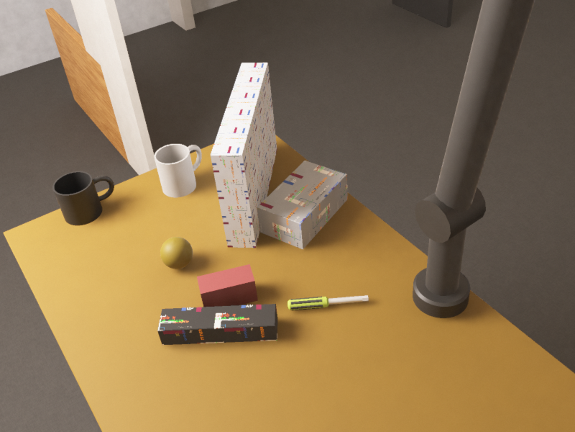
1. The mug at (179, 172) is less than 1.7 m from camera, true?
yep
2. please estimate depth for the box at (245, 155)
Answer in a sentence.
The distance between the camera and the box at (245, 155) comes out to 1.071 m.
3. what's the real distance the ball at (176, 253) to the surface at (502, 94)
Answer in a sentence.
The segment joining the ball at (176, 253) and the surface at (502, 94) has a length of 0.603 m.
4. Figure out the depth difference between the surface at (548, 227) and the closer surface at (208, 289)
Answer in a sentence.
Seen from the camera, the surface at (548, 227) lies further off than the surface at (208, 289) by about 1.348 m.
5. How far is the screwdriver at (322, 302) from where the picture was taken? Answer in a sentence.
The camera sees the screwdriver at (322, 302) at a depth of 1.050 m.
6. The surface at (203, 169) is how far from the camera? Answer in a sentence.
The surface at (203, 169) sits 1.376 m from the camera.
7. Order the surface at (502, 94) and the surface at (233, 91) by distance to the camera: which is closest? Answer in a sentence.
Of the surface at (502, 94) and the surface at (233, 91), the shallower in depth is the surface at (502, 94).
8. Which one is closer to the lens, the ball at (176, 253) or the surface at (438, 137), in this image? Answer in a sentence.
Comparing the ball at (176, 253) and the surface at (438, 137), the smaller distance from the camera belongs to the ball at (176, 253).
